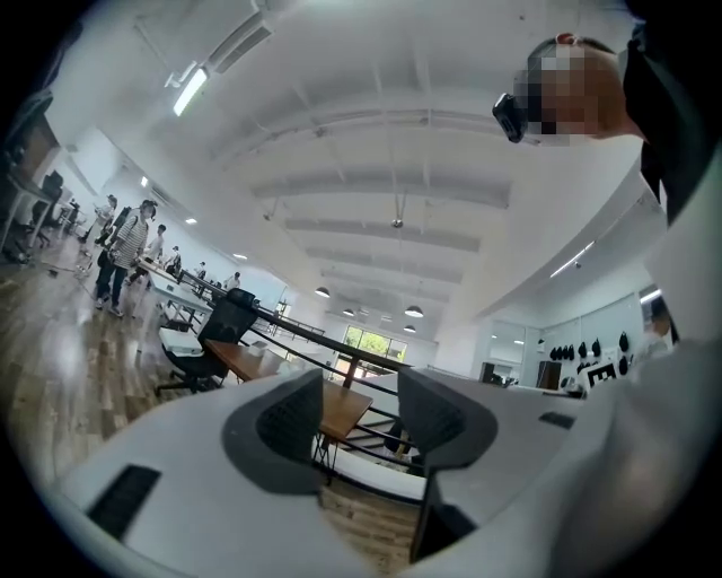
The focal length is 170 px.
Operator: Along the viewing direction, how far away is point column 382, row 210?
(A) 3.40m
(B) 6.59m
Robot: (A) 3.40m
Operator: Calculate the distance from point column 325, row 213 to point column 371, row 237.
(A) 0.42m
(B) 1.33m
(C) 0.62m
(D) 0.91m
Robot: (B) 1.33m
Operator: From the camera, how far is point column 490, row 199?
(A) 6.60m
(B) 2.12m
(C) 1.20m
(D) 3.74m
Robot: (B) 2.12m
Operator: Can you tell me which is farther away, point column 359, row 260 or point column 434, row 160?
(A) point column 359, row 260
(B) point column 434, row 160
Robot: (A) point column 359, row 260
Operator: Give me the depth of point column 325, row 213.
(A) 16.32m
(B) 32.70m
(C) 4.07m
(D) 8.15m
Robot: (C) 4.07m
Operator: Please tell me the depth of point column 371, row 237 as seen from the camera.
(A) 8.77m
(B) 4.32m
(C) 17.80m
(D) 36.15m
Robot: (B) 4.32m
